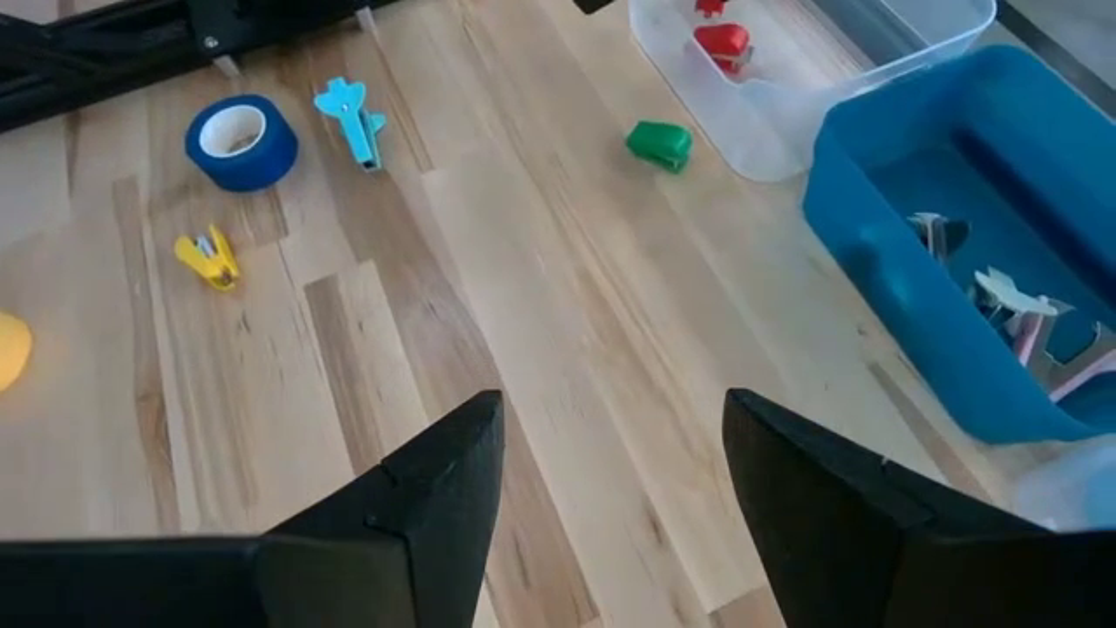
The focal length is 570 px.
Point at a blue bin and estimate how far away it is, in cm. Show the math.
Location: (973, 142)
Edge pixels: (959, 60), (959, 423)
Apparent size = 423 - 60 = 363 px
Real size ≈ 19.5 cm
Depth = focal length * real size / apparent size = 570 * 19.5 / 363 = 30.6 cm
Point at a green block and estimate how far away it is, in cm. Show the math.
Location: (660, 140)
Edge pixels: (634, 130), (688, 154)
Apparent size = sqrt((688 - 634)^2 + (154 - 130)^2) = 59 px
Real size ≈ 3.8 cm
Depth = focal length * real size / apparent size = 570 * 3.8 / 59 = 36.7 cm
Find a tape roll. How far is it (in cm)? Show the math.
Location: (241, 142)
Edge pixels: (207, 106), (280, 179)
Apparent size = sqrt((280 - 207)^2 + (179 - 106)^2) = 103 px
Real size ≈ 6.8 cm
Depth = focal length * real size / apparent size = 570 * 6.8 / 103 = 37.6 cm
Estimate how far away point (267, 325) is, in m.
0.328
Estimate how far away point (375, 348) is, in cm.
31.8
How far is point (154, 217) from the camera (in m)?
0.365
